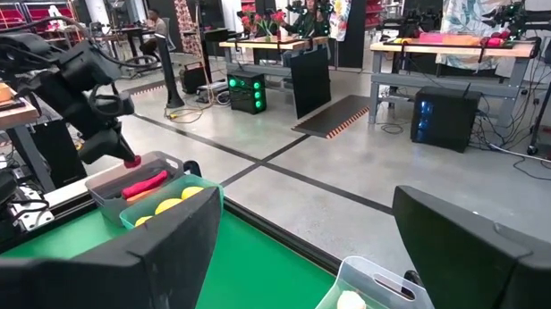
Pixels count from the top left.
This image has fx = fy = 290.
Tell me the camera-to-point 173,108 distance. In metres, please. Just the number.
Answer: 4.33
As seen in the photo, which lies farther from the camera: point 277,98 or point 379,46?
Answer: point 277,98
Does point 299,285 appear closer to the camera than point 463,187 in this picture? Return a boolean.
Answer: True
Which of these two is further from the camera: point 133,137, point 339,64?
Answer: point 339,64
